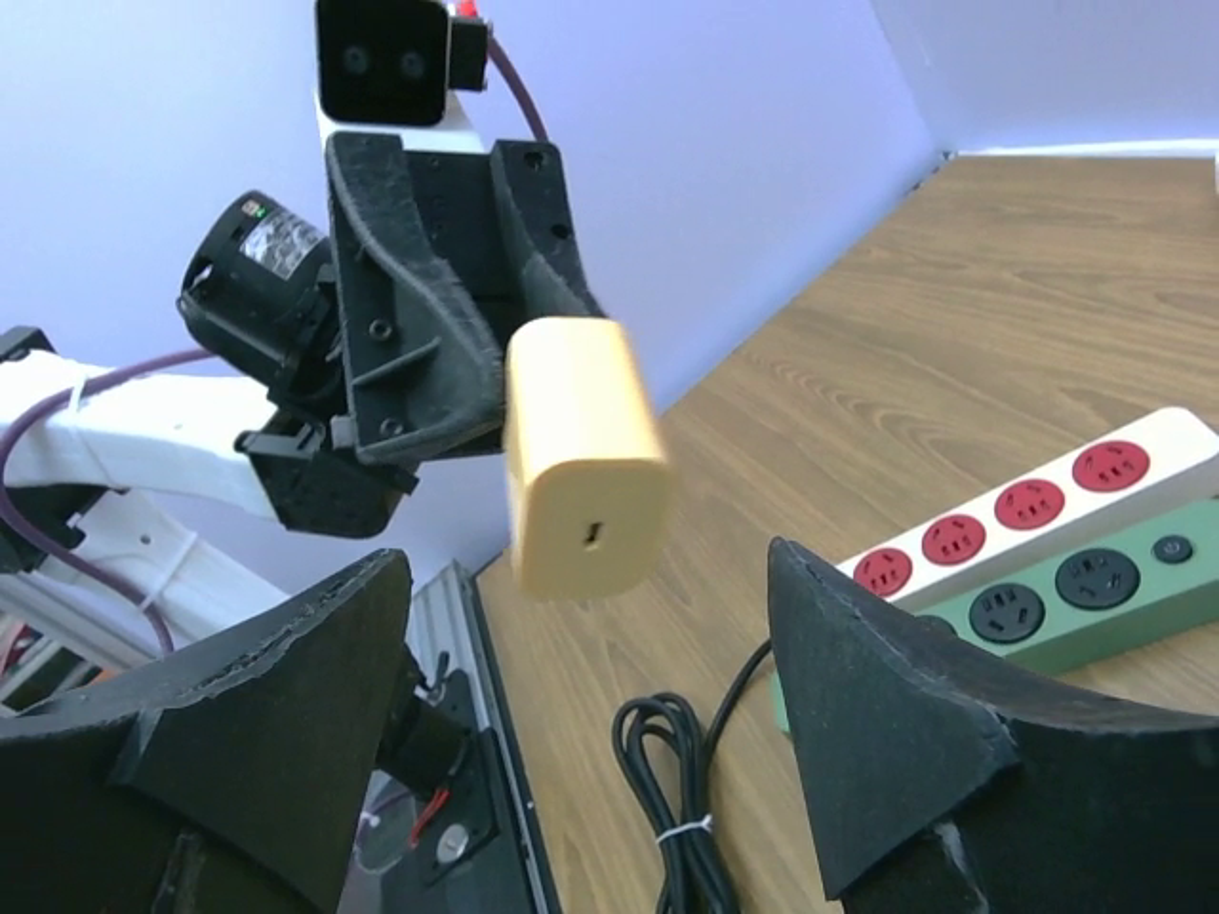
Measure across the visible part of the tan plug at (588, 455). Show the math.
Physical size ≈ 5.8 cm
Edge pixels: (581, 318), (596, 596)
Size in the image = √((596 - 581)² + (596 - 318)²) = 278 px
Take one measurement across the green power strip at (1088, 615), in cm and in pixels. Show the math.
Physical size ≈ 5.1 cm
Edge pixels: (1067, 555), (1104, 657)
Size in the image = √((1104 - 1067)² + (657 - 555)²) = 109 px
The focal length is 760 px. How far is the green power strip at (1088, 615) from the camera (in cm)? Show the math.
Distance = focal length · physical size / size in the image = 760 · 5.1 / 109 = 35.6 cm
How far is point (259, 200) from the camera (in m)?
0.298
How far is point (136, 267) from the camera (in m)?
0.663
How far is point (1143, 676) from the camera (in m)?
0.349
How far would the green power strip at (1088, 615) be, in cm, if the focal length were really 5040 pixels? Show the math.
Distance = focal length · physical size / size in the image = 5040 · 5.1 / 109 = 235.8 cm
